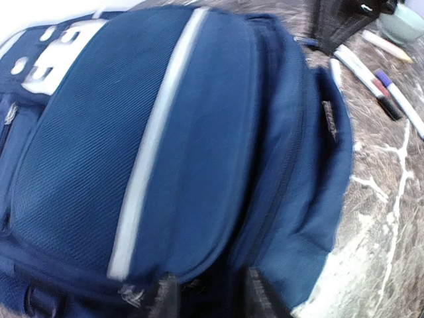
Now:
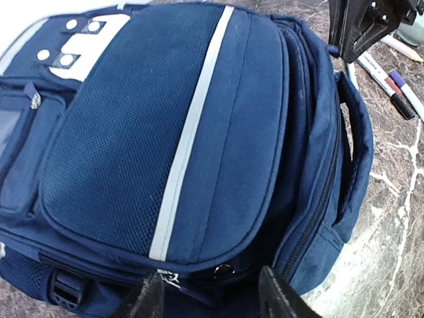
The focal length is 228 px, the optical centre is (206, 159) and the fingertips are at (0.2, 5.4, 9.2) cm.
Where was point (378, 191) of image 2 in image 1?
[365, 197]
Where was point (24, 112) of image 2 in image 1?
out of view
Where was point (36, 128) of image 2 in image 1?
[10, 143]
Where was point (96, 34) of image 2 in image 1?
[68, 45]
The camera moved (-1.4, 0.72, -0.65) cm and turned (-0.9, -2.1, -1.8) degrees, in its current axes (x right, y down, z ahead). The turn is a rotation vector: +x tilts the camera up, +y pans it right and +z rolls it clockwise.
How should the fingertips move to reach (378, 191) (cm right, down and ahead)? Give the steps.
Match in image 1: (365, 197)
Lens distortion: too large to triangulate
Depth ≈ 18.6 cm
Right of the camera ≈ 17.7 cm
Down from the camera ≈ 3.2 cm
From the fingertips = (right, down, depth) - fingertips = (17.7, 3.2, 18.6) - (0.2, 5.4, 9.2) = (17.5, -2.2, 9.4) cm
Between the fingers? no
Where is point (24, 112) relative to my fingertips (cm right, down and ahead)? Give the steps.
Match in image 1: out of view, so can't triangulate
Depth ≈ 16.5 cm
Right of the camera ≈ -17.3 cm
Down from the camera ≈ -4.5 cm
From the fingertips = (right, down, depth) - fingertips = (-17.3, -4.5, 16.5) - (0.2, 5.4, 9.2) = (-17.5, -9.9, 7.3) cm
Between the fingers? no
